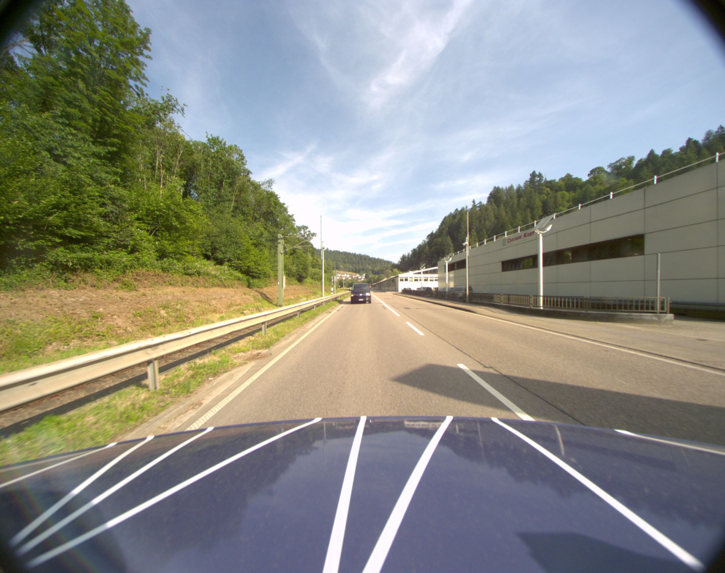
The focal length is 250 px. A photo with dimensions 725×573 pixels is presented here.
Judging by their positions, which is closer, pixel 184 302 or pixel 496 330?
pixel 496 330

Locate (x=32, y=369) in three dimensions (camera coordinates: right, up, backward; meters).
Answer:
(-9.92, -2.41, -7.62)

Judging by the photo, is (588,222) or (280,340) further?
(588,222)

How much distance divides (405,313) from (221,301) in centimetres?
1555

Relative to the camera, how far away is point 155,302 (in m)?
14.8

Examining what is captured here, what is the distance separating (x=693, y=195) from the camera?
12.4m

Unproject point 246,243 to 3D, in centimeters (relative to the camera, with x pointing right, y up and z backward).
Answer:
(-1446, 559, -3134)

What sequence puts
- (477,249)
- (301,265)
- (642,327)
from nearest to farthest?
(642,327)
(477,249)
(301,265)

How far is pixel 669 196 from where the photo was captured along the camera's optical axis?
1330 cm

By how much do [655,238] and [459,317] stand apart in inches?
475

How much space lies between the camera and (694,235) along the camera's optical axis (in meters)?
12.3

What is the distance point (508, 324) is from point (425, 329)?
3420mm

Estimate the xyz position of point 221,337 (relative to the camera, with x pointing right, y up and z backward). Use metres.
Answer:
(-2.96, -1.01, -5.30)

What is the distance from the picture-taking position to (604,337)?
7.40m

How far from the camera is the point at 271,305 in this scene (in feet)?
89.1

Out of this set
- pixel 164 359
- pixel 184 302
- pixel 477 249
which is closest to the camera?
pixel 164 359

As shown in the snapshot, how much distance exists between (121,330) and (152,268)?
752 centimetres

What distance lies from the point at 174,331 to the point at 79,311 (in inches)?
139

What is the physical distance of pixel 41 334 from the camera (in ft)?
29.5

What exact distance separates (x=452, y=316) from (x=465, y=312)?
1.82 metres

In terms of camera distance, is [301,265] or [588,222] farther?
[301,265]

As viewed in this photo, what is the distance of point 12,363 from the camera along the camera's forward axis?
7667mm

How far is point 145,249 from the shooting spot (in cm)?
1763
